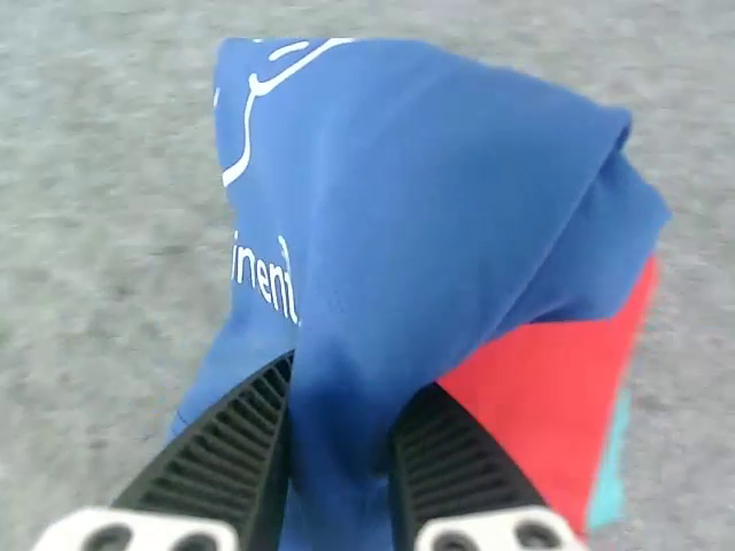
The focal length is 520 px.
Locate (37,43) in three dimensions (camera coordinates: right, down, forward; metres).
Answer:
(-0.175, -0.120, 0.265)

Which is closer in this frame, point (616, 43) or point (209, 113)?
point (209, 113)

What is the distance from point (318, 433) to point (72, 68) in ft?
0.83

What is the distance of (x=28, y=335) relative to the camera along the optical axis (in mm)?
242

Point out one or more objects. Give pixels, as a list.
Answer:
- blue shirt (435, 195)
- red shirt (551, 389)

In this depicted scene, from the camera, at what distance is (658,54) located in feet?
1.12

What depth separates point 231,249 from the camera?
0.27 m

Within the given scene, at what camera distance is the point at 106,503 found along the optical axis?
0.776ft

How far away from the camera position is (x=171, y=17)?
0.28m

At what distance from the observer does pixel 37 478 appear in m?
0.23

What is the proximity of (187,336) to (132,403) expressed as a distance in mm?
39

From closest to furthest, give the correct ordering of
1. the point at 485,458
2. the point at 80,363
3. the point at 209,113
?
the point at 485,458 → the point at 80,363 → the point at 209,113

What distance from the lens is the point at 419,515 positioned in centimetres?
8.3

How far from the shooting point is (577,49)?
0.33 metres

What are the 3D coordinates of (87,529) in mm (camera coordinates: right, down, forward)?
(-39, 34, 70)

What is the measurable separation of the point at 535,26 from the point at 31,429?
0.35m

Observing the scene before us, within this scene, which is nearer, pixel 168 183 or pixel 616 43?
pixel 168 183

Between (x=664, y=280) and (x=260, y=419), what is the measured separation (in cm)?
29.0
